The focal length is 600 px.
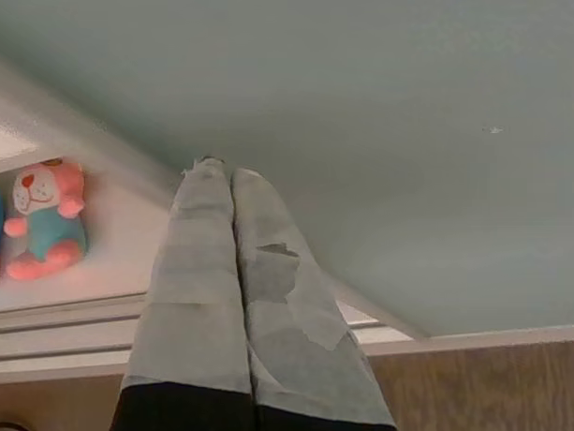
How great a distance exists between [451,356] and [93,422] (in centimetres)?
52.3

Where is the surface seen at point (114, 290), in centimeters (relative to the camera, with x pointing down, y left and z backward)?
(10.9, 24.9, -84.2)

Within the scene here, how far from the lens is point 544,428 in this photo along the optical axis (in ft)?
2.461

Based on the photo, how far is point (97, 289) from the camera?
0.850 metres

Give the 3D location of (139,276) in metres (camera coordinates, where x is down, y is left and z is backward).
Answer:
(0.088, 0.209, -0.836)

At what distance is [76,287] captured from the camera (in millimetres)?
861

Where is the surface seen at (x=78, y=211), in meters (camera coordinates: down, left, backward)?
(-0.006, 0.294, -0.815)

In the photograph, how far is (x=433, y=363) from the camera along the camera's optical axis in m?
0.796

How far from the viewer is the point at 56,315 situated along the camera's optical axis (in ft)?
2.839

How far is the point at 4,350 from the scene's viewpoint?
2.877 feet

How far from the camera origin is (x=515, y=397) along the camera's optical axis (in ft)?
2.511

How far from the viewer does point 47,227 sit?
0.815 metres

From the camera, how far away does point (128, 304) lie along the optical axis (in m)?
0.839
